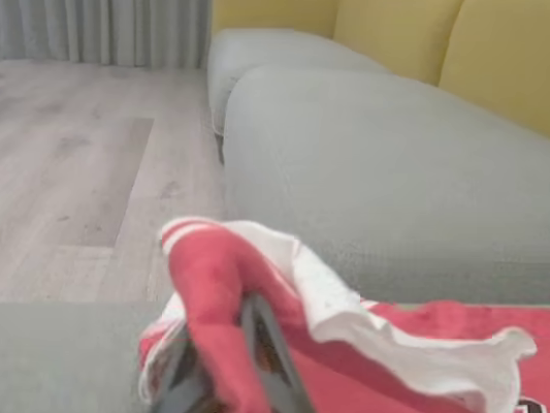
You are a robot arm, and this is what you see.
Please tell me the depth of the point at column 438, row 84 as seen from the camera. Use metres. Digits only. 1.58
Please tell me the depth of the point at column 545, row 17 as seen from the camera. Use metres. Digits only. 1.13
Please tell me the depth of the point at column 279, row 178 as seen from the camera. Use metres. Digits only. 0.70
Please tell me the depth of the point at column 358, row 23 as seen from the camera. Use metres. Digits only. 2.28
